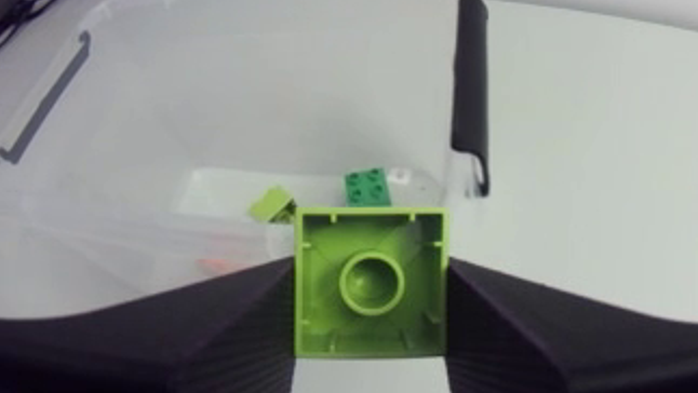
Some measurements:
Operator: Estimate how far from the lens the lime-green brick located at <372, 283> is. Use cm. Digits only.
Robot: 10.3
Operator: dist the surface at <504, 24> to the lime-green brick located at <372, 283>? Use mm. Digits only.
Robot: 463
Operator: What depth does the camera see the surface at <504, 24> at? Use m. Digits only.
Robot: 0.487
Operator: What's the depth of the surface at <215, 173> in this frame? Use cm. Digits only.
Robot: 44.0
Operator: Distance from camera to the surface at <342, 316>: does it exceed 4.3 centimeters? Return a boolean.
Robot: true
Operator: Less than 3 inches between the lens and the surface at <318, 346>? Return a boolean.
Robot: false
